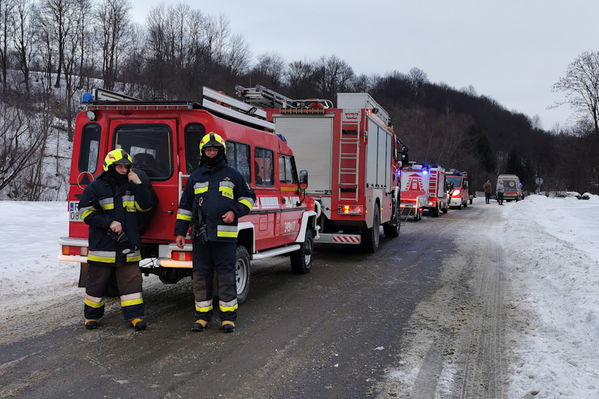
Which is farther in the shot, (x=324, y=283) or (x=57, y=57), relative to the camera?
(x=57, y=57)

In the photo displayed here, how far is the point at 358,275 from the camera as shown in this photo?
339 inches

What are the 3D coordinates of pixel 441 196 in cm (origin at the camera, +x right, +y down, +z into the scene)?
(737, -14, 2505)

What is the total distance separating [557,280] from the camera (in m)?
7.52

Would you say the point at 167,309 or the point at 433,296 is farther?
the point at 433,296

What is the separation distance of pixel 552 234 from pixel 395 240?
4.98 meters

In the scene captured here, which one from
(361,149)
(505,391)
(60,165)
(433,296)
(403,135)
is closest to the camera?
(505,391)

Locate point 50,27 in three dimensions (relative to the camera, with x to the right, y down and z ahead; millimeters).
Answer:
(-23279, -16081, 44969)

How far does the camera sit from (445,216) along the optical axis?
24.7 meters

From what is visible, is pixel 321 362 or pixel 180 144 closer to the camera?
pixel 321 362

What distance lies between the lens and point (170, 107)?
5566 millimetres

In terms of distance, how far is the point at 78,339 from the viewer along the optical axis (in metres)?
4.79

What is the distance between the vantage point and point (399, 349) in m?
4.74

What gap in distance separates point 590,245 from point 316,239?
7.31 metres

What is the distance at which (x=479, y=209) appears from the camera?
32.5 meters

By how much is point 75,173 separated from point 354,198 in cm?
575

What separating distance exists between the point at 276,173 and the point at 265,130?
0.68m

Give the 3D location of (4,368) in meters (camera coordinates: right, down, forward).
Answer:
(-2.47, 1.42, 4.04)

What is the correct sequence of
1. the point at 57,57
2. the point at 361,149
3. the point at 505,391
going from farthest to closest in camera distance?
1. the point at 57,57
2. the point at 361,149
3. the point at 505,391

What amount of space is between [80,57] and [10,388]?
156 ft

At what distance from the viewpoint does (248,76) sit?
5459 cm

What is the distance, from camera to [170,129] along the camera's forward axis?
5.63 meters

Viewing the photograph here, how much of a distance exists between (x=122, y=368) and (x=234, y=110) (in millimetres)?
3558
